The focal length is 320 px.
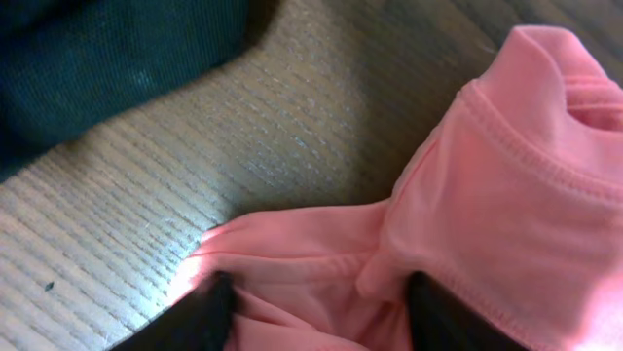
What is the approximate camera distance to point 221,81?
0.324 feet

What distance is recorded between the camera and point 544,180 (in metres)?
0.084

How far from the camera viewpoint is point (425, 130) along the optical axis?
0.100m

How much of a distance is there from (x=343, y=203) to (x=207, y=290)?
0.046 m

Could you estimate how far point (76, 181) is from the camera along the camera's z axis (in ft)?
0.320

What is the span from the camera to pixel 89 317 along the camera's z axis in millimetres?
97

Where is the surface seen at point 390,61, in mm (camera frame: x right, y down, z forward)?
(24, -36, 100)

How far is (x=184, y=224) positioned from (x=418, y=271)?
71mm

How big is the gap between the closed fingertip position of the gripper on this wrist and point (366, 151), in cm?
4.5

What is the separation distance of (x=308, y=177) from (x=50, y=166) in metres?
0.081

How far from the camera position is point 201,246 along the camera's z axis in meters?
0.097

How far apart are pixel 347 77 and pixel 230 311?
0.078 metres

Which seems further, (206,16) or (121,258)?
(121,258)

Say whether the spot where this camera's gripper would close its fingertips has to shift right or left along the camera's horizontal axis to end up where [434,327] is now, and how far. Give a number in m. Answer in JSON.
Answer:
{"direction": "right", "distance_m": 0.028}

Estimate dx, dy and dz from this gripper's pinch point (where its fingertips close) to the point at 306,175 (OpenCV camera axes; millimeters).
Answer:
(-2, -34, 4)

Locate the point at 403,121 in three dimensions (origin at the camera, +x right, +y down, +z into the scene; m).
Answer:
(0.028, -0.017, 0.100)

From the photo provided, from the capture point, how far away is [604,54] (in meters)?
0.101

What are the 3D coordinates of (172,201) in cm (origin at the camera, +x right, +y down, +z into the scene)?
(-4.4, 0.8, 9.8)

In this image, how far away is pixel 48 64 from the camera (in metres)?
0.070

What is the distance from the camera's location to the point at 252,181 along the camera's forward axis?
0.099m

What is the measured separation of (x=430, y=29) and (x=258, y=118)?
0.203ft

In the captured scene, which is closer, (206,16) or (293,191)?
(206,16)

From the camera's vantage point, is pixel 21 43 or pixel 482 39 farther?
pixel 482 39

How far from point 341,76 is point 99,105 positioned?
0.222 feet
